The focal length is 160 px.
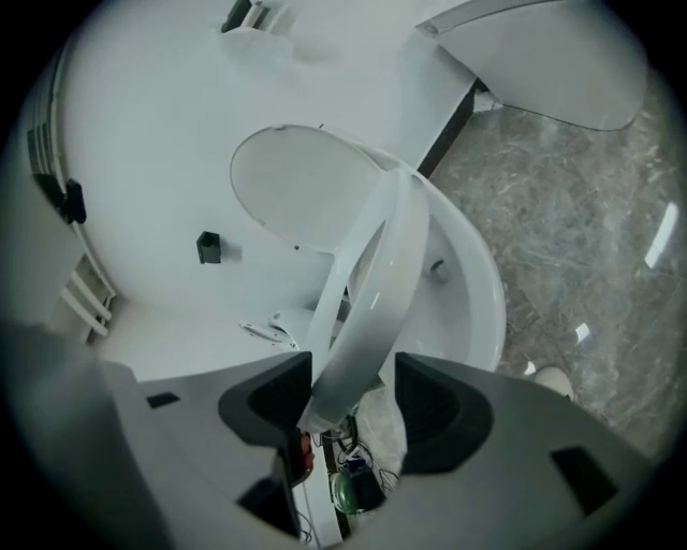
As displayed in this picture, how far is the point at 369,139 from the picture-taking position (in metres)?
0.61

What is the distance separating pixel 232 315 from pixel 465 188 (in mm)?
2021

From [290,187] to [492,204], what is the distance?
2.321 feet

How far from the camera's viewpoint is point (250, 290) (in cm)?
119.4

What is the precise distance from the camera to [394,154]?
67.1cm

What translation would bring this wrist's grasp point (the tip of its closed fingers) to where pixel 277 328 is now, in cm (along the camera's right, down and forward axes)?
(-46.1, 30.7, 89.0)

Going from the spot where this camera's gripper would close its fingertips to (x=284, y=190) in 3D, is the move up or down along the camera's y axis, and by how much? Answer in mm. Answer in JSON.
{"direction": "up", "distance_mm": 294}

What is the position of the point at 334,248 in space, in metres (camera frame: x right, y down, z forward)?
(-0.046, -0.085, 0.541)

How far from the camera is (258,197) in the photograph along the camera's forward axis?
17.01 inches

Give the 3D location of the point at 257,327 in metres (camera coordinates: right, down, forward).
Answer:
(-0.580, 0.340, 0.929)

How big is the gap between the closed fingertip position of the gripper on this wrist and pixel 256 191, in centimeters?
51.2

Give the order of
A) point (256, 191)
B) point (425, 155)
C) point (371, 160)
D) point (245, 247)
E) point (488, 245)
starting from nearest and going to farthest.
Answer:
point (371, 160)
point (256, 191)
point (488, 245)
point (425, 155)
point (245, 247)

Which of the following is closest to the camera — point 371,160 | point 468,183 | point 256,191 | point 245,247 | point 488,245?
point 371,160

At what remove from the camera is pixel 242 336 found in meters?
1.49

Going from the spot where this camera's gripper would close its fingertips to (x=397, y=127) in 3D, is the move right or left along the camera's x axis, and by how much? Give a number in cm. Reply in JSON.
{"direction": "right", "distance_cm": 23.4}

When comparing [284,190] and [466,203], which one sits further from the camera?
[466,203]

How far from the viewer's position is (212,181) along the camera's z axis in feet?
1.94

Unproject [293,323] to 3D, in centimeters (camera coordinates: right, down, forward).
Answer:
(-35.6, 32.7, 100.6)

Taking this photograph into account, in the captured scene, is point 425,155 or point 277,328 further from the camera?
point 277,328

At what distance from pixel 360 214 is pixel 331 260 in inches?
26.84

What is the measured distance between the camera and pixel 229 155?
0.54m

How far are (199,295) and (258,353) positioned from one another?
812 millimetres

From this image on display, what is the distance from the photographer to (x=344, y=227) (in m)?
0.49

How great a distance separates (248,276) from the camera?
1.09 meters

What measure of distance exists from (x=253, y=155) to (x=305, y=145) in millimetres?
151

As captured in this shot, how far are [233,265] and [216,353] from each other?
1.03m

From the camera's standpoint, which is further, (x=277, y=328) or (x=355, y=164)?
(x=277, y=328)
